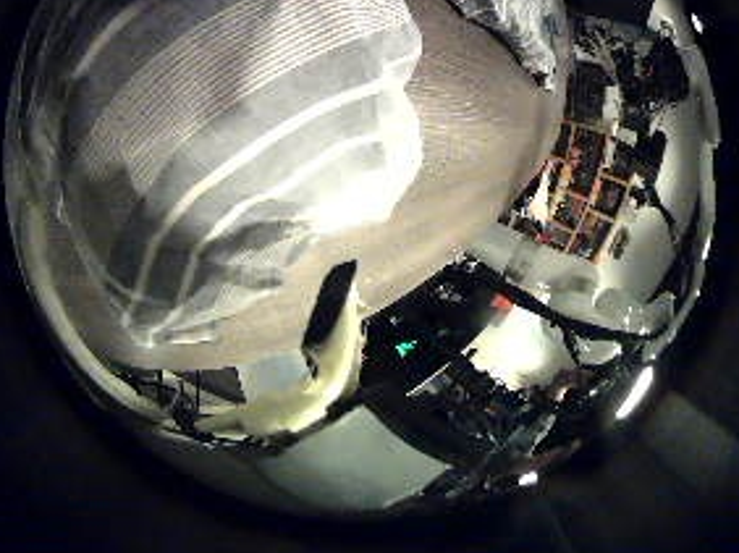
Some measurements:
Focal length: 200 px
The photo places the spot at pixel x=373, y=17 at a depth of 2.8 centimeters.
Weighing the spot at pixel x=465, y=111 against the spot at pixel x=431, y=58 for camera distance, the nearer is the spot at pixel x=431, y=58.
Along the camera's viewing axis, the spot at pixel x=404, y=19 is 3.1 centimeters out.
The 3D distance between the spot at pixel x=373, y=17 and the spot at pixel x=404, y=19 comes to 1.7 centimeters.
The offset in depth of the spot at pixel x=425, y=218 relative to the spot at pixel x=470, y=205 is -3.6 centimeters.
